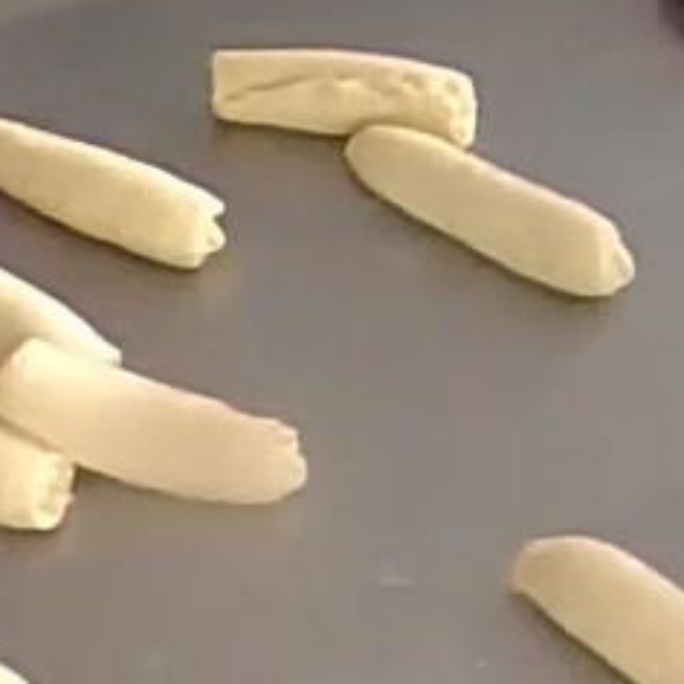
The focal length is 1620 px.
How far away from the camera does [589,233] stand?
596 millimetres

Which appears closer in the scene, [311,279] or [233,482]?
[233,482]

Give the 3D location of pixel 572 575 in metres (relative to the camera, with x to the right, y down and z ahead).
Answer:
(0.073, 0.075, 0.513)

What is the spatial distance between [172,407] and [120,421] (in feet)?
0.062

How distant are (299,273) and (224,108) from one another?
83mm

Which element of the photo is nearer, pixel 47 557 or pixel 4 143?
pixel 47 557

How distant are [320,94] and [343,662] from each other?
0.246m

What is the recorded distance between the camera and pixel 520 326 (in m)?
0.619

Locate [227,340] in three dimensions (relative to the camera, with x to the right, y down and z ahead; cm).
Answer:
(-4.3, 0.0, 63.0)

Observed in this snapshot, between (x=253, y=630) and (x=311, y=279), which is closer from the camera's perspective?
(x=253, y=630)

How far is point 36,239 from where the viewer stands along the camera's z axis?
0.656m

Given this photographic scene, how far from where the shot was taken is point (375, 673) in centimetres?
51.9

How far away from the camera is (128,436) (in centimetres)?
56.9

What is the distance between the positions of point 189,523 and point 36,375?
0.242ft

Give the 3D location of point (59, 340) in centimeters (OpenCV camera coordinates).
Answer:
(-9.9, 0.0, 58.8)

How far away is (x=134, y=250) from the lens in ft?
2.118

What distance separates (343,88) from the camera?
66.1 cm

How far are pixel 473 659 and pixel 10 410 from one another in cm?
18.5

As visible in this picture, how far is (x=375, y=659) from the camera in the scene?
52.2cm

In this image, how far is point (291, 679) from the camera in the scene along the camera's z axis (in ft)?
1.709

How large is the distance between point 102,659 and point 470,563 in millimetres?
123
